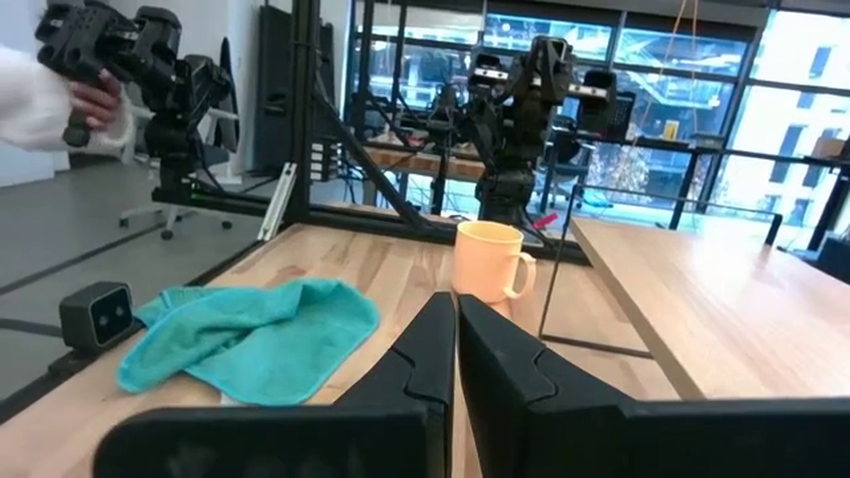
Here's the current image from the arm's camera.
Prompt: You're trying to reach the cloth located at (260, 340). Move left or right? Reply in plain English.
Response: Aligning the TCP with the cloth located at (260, 340) requires a shift to the left.

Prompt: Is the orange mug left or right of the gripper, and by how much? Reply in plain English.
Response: Relative to the jaws, the side-to-side position of the orange mug is 68 mm to the right.

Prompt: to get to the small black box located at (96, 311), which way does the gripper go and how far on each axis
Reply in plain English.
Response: In gripper coordinates, the offset from the fingertips to the small black box located at (96, 311) is 286 mm to the left, 130 mm down and 218 mm forward.

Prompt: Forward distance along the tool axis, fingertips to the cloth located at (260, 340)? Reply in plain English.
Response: The approach-axis offset between the TCP and the cloth located at (260, 340) is 247 mm.

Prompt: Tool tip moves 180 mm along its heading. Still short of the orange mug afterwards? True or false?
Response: True

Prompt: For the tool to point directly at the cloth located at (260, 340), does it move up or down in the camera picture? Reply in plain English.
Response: To point right at the cloth located at (260, 340), the image-frame shift for the gripper is down.

